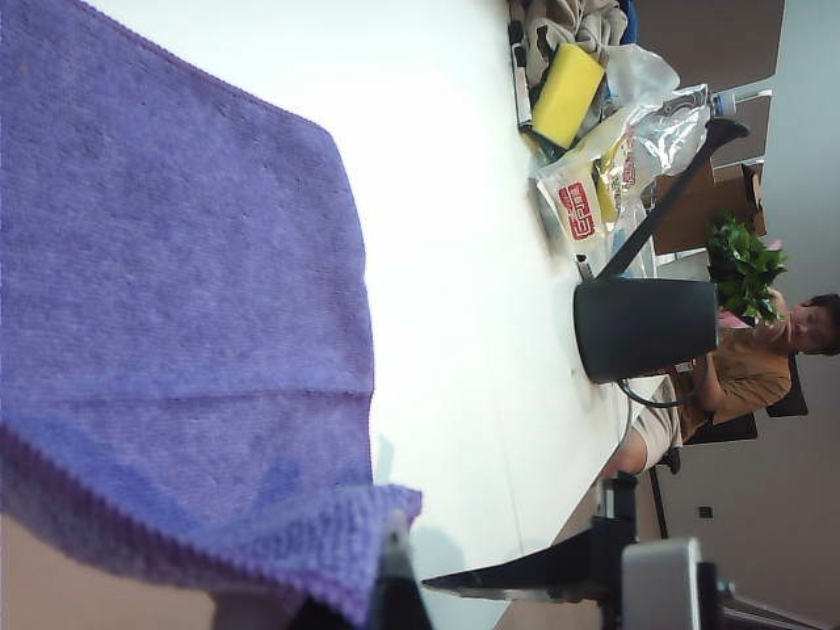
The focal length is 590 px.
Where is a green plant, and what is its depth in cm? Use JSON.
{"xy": [744, 268], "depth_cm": 133.0}
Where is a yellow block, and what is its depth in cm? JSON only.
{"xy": [570, 88], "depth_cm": 70.5}
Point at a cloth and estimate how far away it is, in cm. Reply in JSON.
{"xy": [188, 348], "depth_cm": 25.2}
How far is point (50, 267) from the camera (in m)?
0.21
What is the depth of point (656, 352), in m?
0.78
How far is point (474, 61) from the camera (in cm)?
61.2
